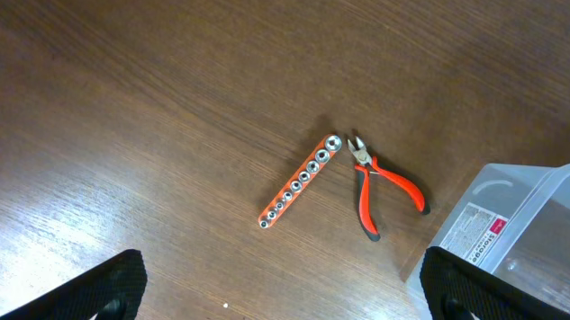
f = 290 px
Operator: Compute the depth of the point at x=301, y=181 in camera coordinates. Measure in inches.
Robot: 11.6
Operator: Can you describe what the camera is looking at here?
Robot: The camera looks down at a brown wood-grain surface with a slim strip carrying a row of round silvery pieces and a small hand tool beside it. A translucent plastic container with a label sits at the right edge. Two dark gripper fingers reach in from the bottom corners.
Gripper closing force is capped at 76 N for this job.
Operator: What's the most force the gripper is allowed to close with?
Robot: 76 N at most
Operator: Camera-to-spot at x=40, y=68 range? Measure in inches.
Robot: 12.4
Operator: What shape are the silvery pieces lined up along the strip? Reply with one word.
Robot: Round
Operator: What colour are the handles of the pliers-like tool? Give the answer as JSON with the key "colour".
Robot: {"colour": "red and black"}
